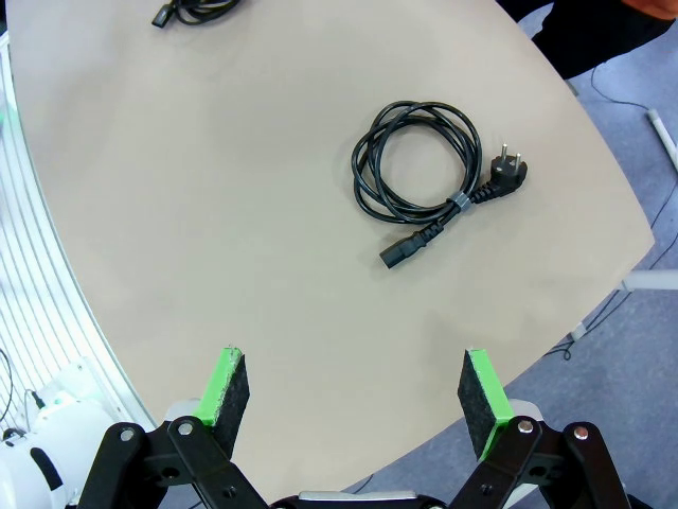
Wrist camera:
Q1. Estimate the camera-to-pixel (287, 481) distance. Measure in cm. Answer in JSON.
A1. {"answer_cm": 35.6}

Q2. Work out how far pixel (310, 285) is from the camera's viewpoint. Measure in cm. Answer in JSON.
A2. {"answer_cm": 36.2}

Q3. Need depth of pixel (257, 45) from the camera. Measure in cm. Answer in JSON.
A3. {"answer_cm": 37.1}

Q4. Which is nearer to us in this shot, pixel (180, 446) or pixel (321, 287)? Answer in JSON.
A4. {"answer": "pixel (180, 446)"}

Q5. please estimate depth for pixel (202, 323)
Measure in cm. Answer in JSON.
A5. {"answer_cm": 36.1}

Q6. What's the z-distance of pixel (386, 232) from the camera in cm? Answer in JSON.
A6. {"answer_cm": 36.3}

